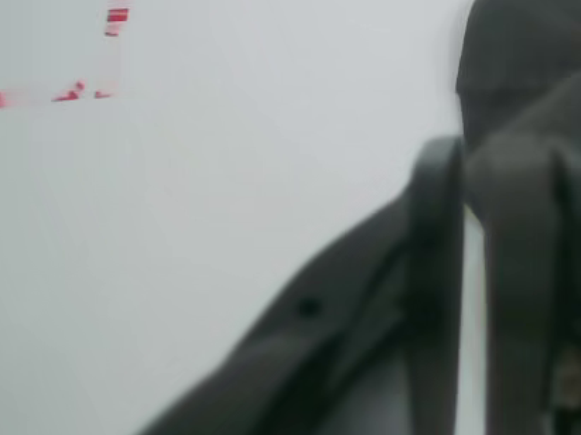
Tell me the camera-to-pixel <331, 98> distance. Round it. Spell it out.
Twelve inches.
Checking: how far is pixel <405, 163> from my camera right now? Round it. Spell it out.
Eleven inches.
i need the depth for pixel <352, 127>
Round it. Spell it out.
Eleven inches.
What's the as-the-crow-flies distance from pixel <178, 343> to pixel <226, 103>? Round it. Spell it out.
Four inches.
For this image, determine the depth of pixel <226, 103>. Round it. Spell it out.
Twelve inches.
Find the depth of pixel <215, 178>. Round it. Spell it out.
Twelve inches.
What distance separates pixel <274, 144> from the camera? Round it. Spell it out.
Twelve inches.
